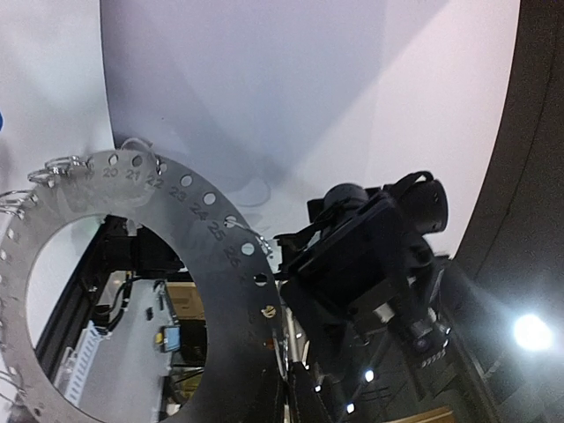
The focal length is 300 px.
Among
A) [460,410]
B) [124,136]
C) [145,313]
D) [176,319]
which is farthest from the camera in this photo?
[460,410]

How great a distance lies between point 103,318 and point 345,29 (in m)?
0.703

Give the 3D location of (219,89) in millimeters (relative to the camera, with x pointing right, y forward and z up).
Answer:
(-113, 556, 244)

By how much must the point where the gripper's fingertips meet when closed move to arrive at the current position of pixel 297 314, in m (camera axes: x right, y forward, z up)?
(0.011, 0.095, -0.011)

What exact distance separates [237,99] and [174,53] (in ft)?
0.515

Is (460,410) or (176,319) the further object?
(460,410)

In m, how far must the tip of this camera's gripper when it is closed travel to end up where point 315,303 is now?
0.104

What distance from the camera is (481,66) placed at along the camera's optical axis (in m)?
0.550

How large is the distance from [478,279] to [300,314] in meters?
3.814

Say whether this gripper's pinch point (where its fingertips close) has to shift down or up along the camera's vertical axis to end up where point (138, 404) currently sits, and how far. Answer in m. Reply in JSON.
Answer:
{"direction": "down", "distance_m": 0.373}

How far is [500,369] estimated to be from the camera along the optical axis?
7.045 ft

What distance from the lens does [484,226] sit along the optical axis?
2.922 metres

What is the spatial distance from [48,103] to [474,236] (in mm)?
3843

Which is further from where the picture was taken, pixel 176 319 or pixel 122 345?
pixel 176 319

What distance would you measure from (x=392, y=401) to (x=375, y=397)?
0.317 m

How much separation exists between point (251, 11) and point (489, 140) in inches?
26.42

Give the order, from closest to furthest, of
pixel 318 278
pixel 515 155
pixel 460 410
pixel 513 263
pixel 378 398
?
1. pixel 318 278
2. pixel 515 155
3. pixel 513 263
4. pixel 460 410
5. pixel 378 398

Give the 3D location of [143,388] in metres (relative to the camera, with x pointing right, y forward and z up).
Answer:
(-0.313, 0.580, -0.408)

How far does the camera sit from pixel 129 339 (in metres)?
0.553

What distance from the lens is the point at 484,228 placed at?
2.935m

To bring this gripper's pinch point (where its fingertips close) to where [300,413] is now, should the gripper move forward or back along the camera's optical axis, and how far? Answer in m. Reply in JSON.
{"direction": "back", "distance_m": 0.030}

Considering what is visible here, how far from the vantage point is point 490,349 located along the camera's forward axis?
7.878ft

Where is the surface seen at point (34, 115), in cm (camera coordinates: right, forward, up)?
(-30.6, 28.3, 12.4)

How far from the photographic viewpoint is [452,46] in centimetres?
52.5

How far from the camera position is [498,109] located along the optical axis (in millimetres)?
613

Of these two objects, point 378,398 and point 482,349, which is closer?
point 482,349

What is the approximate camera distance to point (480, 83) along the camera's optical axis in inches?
22.58
